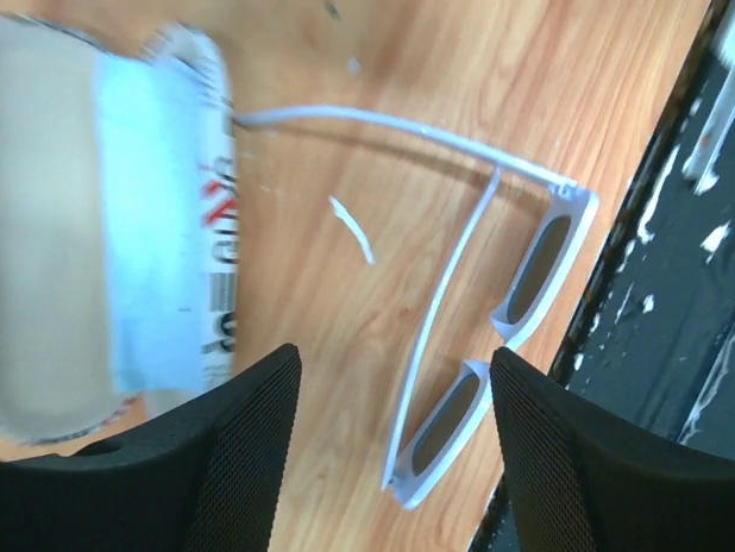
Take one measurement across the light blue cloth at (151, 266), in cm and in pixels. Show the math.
Real size ≈ 13.4 cm
Opposite edges: (148, 65), (153, 388)
Size in the image = √((153 - 148)² + (388 - 65)²) = 323 px
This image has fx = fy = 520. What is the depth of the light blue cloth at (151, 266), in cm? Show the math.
Depth = focal length × real size / size in the image = 520 × 13.4 / 323 = 21.6 cm
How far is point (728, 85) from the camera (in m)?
0.235
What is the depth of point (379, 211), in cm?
23.3
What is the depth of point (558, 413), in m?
0.093
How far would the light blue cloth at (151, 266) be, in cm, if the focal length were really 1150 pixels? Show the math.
Depth = focal length × real size / size in the image = 1150 × 13.4 / 323 = 47.7 cm
